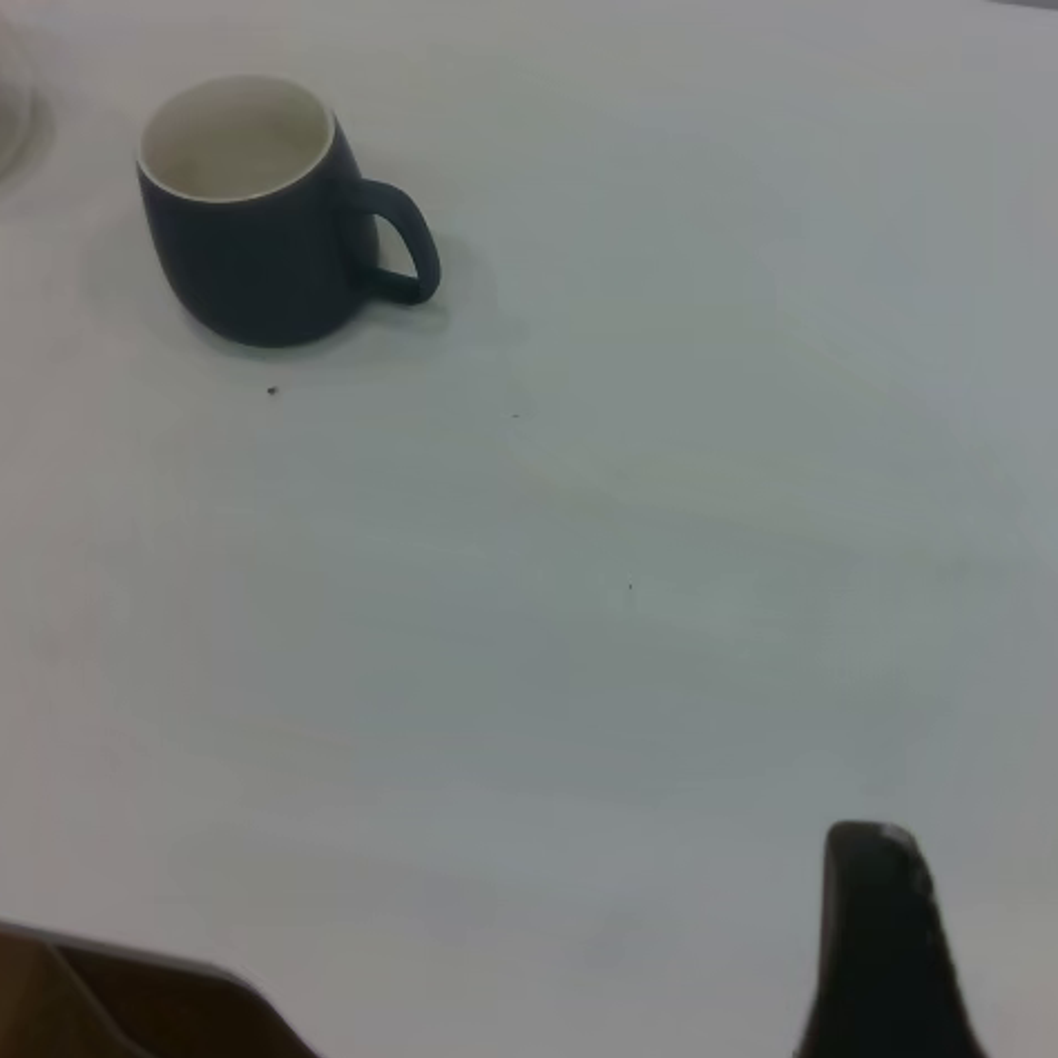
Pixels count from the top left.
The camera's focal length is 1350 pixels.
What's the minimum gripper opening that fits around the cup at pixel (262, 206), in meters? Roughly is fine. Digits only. 0.09
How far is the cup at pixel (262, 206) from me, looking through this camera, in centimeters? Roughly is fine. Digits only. 53
